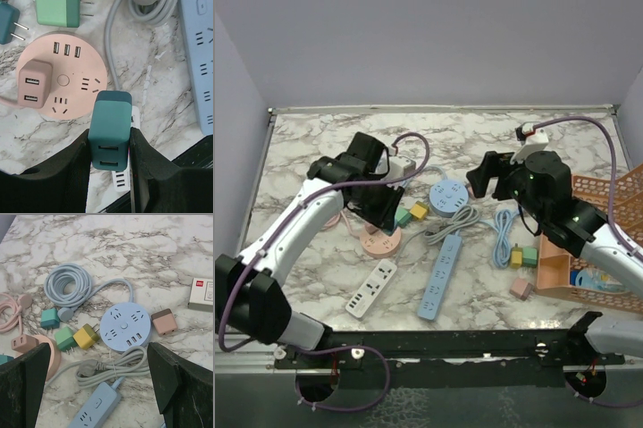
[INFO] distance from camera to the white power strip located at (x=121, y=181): 32 centimeters.
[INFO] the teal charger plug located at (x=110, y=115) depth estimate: 13 centimeters.
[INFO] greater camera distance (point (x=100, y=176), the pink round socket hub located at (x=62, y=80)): Point (x=100, y=176).
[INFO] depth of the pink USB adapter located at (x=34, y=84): 20 centimeters.
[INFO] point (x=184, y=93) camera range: 30 centimeters.
